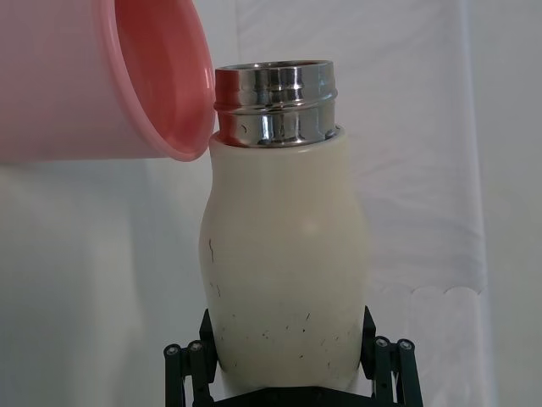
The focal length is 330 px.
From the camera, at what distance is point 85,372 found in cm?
16.7

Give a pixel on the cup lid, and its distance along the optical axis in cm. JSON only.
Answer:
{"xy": [110, 76], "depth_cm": 8.4}

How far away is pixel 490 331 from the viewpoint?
40.9 centimetres

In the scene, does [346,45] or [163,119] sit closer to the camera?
[163,119]

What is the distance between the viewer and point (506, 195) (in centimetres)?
41.7

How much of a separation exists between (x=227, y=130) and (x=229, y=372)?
10.3 cm

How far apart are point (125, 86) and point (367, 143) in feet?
1.254

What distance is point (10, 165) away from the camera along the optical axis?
13.8 cm

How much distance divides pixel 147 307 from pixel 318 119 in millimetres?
182

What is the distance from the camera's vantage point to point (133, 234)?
0.215m

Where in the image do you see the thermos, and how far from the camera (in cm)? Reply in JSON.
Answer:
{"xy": [289, 272], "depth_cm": 11.1}

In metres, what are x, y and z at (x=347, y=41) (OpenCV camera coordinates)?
(0.096, -0.217, 0.431)

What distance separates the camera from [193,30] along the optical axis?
13.2 cm

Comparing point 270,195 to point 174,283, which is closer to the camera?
point 270,195

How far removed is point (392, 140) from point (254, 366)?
0.361 meters

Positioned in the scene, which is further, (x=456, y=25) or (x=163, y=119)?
(x=456, y=25)

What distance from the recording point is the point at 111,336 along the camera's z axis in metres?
0.188

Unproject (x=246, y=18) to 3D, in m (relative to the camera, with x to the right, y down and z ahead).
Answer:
(-0.038, -0.267, 0.464)

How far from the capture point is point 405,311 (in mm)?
418
